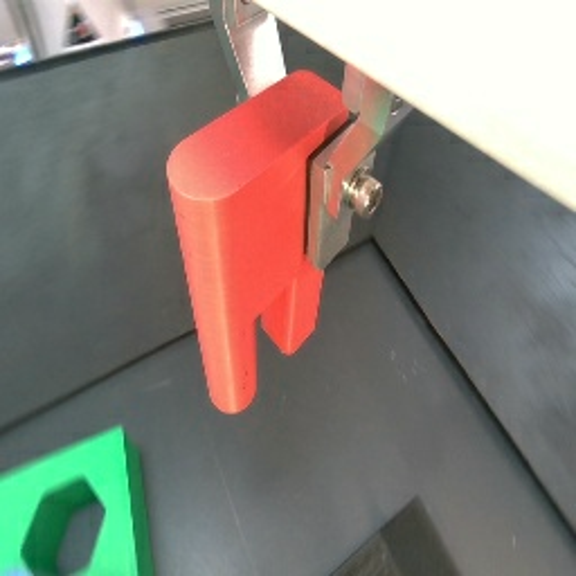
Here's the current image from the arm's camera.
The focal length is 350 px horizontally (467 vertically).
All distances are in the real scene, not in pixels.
1. Distance between point [136, 327] and point [248, 322] please
Round it.
24 cm
2. What distance separates point [286, 259] from the camera? Round it.
14 cm
3. Out of point [412, 246] and point [129, 388], which is closer in?
point [129, 388]
4. Which is farther from the spot the photo was taken from, point [293, 232] or point [136, 327]?
point [136, 327]
5. How much distance separates the camera from point [57, 410]? Round it.
33 cm
6. What's the camera's distance to point [248, 322]? Round it.
14 cm
